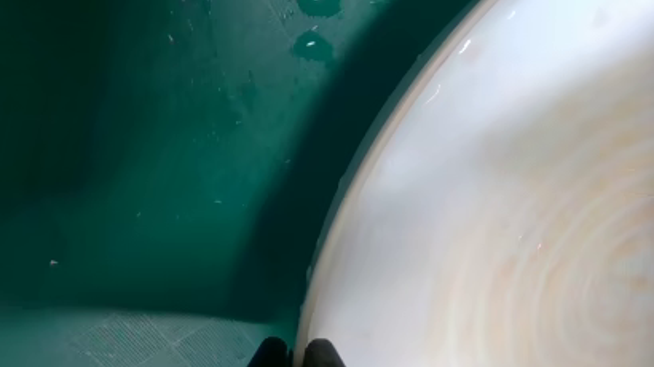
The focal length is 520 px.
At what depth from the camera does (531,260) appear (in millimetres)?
121

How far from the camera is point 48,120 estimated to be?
80 mm

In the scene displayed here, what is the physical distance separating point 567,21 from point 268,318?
0.273 feet

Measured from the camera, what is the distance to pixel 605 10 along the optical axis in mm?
105

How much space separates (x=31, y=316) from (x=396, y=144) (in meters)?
0.074

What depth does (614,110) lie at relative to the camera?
11.5cm

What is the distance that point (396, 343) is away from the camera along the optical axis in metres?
0.114

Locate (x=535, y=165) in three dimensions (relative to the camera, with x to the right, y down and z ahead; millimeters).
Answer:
(44, -4, 113)

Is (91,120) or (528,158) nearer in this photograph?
(91,120)

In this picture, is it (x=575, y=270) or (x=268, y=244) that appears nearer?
(x=268, y=244)

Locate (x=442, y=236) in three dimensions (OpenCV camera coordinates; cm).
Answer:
(2.4, 1.1, 11.0)

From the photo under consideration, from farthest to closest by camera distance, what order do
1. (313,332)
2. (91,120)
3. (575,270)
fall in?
(575,270)
(313,332)
(91,120)

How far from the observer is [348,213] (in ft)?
0.331

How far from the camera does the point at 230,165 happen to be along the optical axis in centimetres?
9.2

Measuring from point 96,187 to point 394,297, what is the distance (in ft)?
0.208

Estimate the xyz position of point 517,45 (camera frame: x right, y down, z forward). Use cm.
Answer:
(3.6, -2.7, 10.1)

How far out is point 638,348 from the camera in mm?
144

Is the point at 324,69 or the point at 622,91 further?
the point at 622,91

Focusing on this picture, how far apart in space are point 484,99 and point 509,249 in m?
0.036

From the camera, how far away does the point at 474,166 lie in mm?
107

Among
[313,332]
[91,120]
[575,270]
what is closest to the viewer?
[91,120]

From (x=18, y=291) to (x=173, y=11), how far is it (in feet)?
0.183

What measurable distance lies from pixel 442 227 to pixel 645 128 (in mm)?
53
